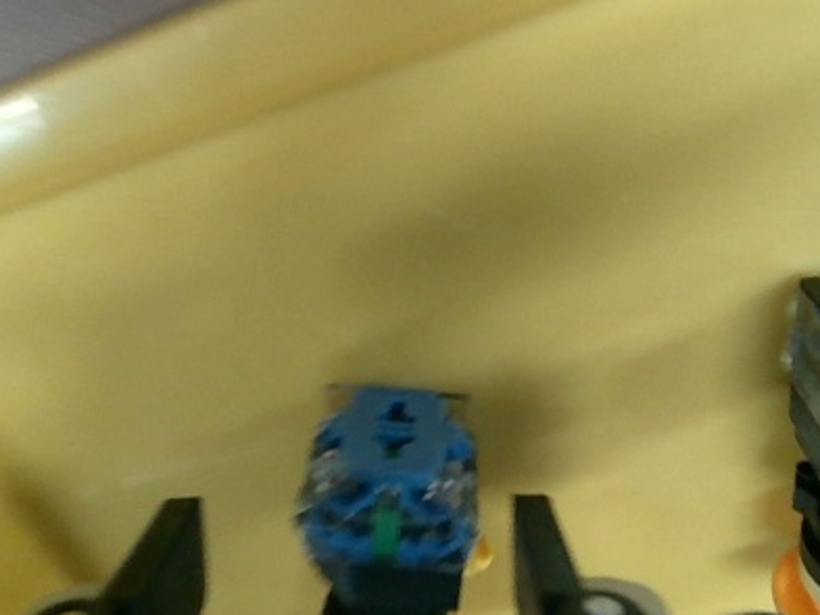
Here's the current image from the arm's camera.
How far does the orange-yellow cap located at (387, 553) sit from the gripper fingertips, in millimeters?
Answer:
8
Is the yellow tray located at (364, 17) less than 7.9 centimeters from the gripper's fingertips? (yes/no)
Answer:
No.
